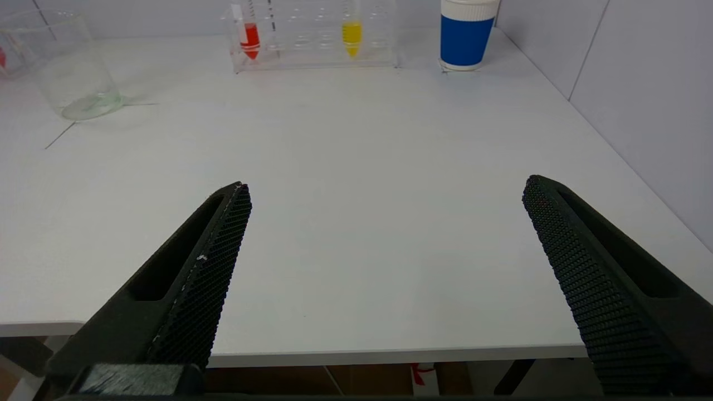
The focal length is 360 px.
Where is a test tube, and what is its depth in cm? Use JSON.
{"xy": [350, 46], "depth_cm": 50.9}
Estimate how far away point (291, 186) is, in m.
0.326
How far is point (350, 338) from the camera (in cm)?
22.0
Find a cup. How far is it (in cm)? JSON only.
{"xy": [48, 34], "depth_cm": 36.4}
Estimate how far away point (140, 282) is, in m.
0.081
